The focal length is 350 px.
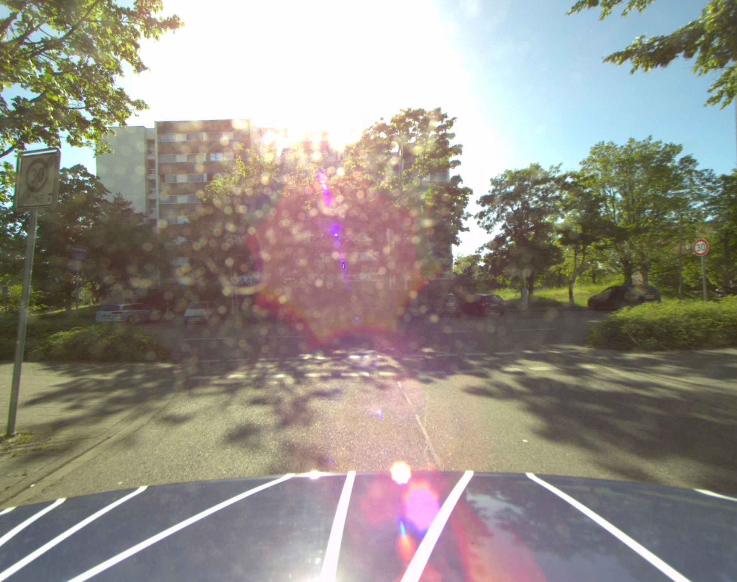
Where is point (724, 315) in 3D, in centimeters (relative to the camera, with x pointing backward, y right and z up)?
(-910, 883, -63)

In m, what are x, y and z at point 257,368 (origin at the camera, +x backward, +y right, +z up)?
(-7.79, -2.55, -1.78)

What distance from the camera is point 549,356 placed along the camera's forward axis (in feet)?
28.9

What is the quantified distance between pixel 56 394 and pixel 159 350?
314 cm

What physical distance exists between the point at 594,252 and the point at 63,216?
48141mm

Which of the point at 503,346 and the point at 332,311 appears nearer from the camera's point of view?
the point at 503,346

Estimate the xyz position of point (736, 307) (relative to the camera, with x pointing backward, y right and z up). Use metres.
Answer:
(-9.39, 9.41, -0.46)

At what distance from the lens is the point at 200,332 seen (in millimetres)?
16469

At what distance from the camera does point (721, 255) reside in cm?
2937

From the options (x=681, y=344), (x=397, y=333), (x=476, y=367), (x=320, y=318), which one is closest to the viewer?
(x=476, y=367)

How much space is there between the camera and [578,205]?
92.1 ft

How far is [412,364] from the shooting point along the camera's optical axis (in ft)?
26.2

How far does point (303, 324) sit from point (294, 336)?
7.01 meters

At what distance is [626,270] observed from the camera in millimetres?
33195

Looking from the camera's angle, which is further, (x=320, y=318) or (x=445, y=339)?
(x=320, y=318)

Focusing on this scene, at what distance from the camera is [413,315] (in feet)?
69.6

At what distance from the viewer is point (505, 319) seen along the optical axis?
2090 cm

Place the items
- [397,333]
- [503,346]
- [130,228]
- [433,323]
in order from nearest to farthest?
[503,346]
[397,333]
[433,323]
[130,228]

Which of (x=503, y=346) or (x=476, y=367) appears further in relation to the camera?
(x=503, y=346)

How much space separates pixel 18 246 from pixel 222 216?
18.2m

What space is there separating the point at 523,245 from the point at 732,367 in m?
28.9

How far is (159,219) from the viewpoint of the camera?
1875 inches

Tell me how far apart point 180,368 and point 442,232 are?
19.3 meters
